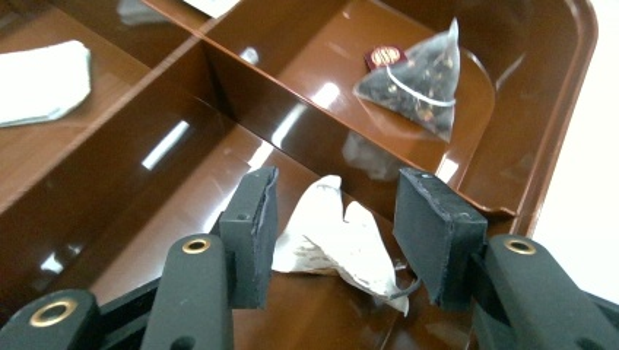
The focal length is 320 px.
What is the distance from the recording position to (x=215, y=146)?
152mm

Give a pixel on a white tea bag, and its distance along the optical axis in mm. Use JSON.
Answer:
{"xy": [329, 238], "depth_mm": 120}

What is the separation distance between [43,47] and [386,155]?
0.183 metres

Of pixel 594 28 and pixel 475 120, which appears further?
pixel 475 120

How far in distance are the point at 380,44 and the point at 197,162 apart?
0.126 meters

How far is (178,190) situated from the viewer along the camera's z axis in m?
0.142

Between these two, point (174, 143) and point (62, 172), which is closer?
point (62, 172)

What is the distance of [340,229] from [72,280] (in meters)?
0.108

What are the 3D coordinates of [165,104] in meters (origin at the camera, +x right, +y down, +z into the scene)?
(-0.055, -0.027, 0.121)

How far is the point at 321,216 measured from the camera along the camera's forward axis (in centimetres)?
12.4

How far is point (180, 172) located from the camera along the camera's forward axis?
14.5 cm

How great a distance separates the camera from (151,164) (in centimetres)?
13.3

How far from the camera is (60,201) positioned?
10.2 centimetres

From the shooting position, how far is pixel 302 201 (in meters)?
0.128

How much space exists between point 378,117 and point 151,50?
0.117 m

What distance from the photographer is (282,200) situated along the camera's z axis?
0.146 meters

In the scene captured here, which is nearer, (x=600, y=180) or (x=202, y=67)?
(x=202, y=67)

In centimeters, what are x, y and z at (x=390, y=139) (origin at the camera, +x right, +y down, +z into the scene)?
(4.2, -1.9, 16.5)
